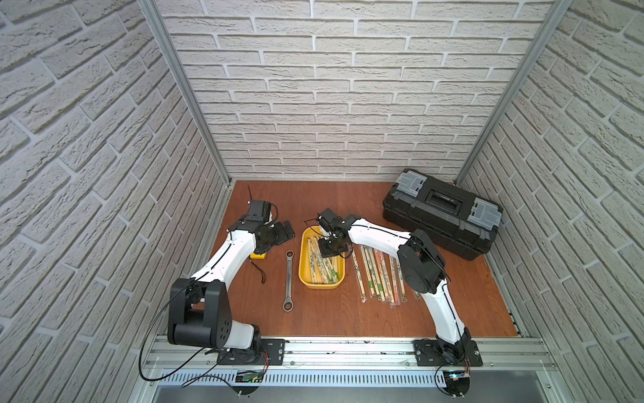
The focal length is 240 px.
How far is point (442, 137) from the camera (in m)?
1.087
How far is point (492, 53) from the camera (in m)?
0.821
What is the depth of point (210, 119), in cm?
101.1
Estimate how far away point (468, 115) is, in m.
1.002
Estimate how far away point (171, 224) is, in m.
0.838
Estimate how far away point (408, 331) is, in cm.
80.1
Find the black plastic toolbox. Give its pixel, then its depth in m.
(467, 224), 0.860 m
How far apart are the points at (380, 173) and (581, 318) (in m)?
0.863
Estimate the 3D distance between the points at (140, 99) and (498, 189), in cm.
127.4
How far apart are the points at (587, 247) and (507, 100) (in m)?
0.570
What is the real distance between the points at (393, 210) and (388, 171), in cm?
32.1
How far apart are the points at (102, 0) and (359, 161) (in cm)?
95.5
